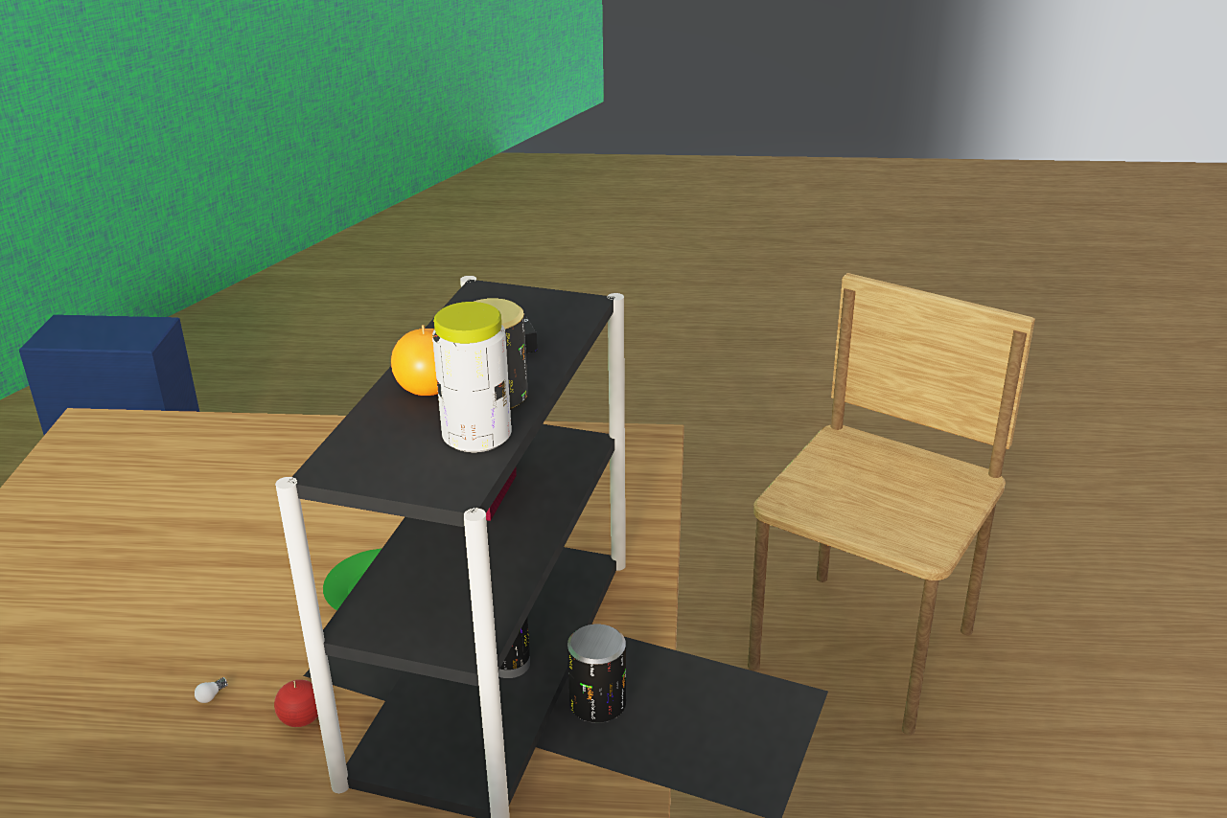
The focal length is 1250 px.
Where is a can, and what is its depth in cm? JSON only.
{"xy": [597, 672], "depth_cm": 156.8}
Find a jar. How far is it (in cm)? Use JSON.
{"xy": [472, 376], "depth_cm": 128.7}
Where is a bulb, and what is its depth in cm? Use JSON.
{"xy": [209, 690], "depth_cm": 164.7}
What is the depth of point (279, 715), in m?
1.60
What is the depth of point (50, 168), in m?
3.94
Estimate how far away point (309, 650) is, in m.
1.41
